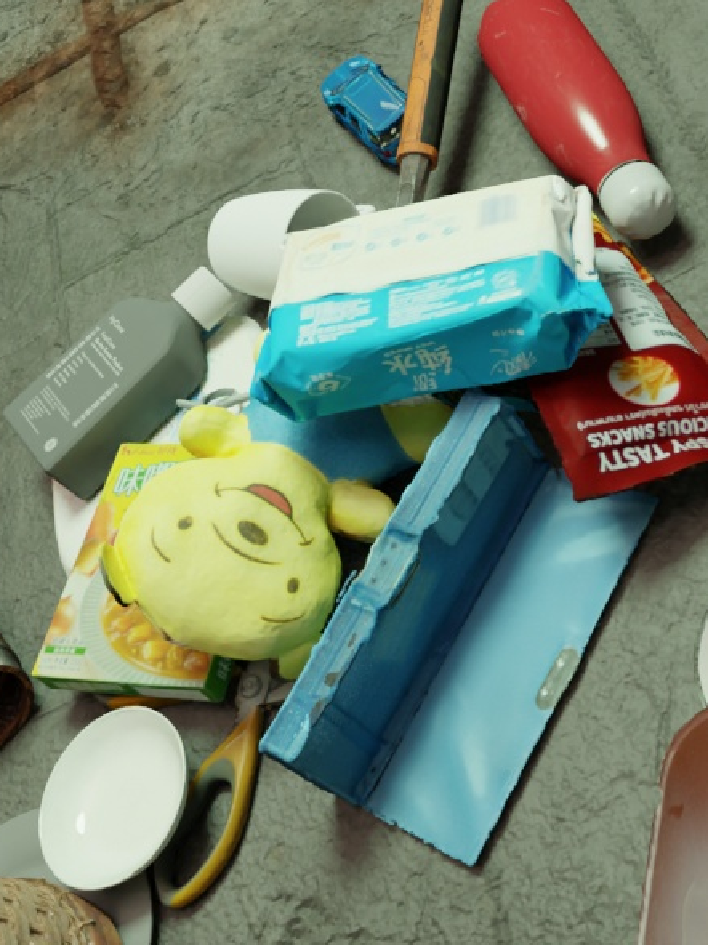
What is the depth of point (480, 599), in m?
0.751
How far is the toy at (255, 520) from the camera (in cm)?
87.3
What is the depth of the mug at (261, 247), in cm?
104.9
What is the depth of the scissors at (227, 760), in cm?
87.6
